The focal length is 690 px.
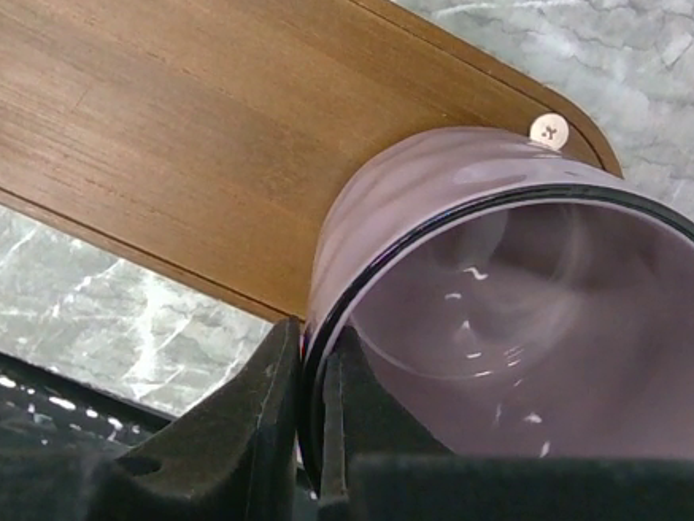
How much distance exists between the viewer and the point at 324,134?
19.7cm

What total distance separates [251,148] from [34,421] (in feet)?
0.467

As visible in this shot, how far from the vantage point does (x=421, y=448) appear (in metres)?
0.081

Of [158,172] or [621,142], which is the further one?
[621,142]

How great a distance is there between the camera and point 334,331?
11.8 cm

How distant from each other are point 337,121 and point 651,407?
10.9 cm

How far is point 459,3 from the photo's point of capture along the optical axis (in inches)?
8.27

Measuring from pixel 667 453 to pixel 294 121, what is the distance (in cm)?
12.6

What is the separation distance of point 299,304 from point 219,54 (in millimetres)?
78

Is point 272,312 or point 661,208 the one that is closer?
point 661,208

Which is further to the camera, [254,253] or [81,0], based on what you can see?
[254,253]

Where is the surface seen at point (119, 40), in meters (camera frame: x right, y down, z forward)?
(-0.062, -0.060, 0.186)

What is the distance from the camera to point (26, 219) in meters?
0.230

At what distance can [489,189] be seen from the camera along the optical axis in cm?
11.8

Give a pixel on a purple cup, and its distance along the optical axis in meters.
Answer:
(531, 301), 0.190 meters

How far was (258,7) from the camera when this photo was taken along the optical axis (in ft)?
0.603

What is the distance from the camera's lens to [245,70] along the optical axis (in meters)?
0.190

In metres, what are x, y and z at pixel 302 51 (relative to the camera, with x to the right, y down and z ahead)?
(-0.012, -0.057, 0.188)
